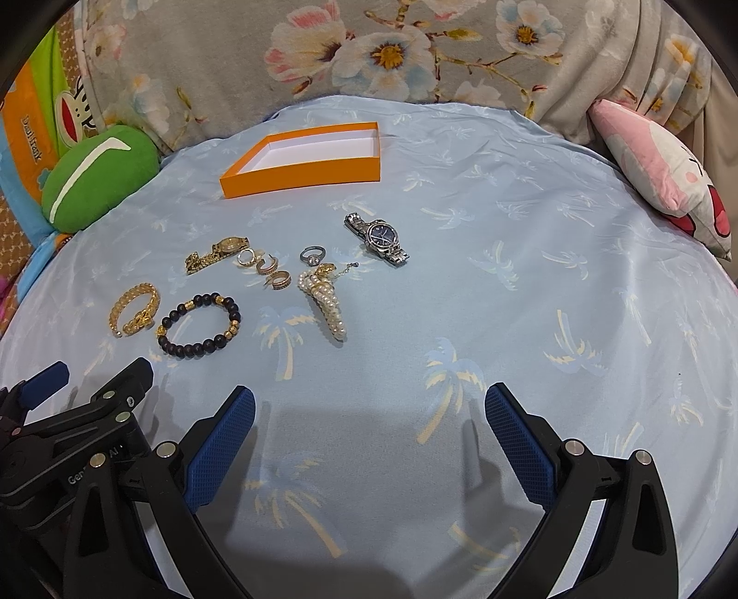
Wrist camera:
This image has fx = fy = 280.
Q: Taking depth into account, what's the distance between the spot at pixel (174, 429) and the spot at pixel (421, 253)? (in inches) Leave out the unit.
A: 8.1
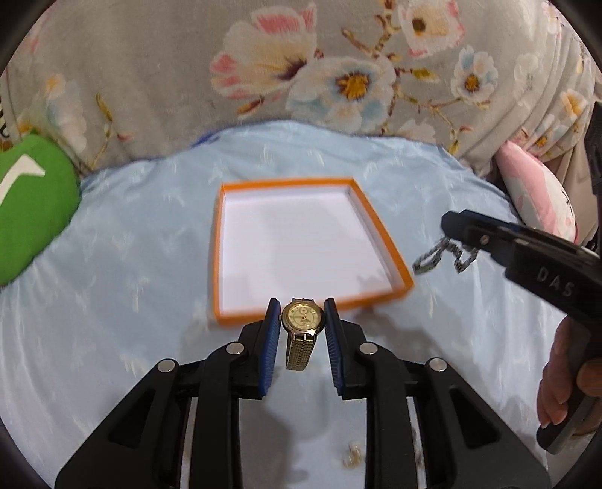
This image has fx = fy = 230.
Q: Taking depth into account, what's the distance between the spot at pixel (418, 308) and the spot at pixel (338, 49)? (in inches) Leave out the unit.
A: 16.5
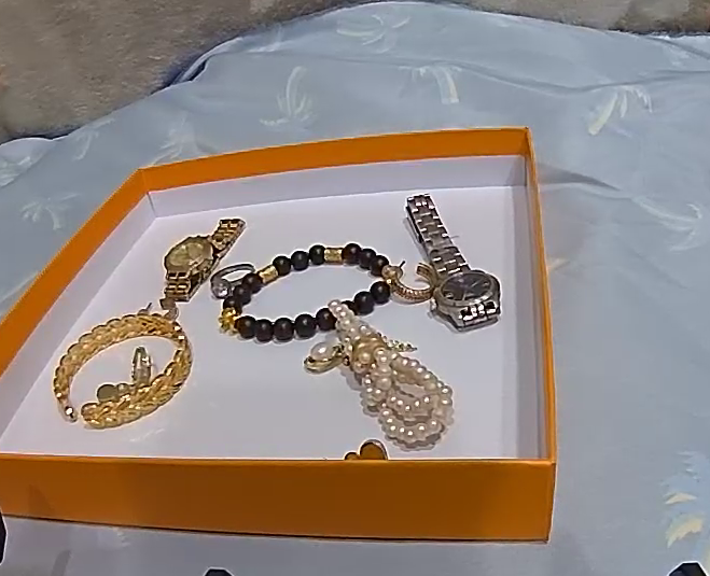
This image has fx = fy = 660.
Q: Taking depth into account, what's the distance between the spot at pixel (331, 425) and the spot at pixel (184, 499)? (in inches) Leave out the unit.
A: 2.2
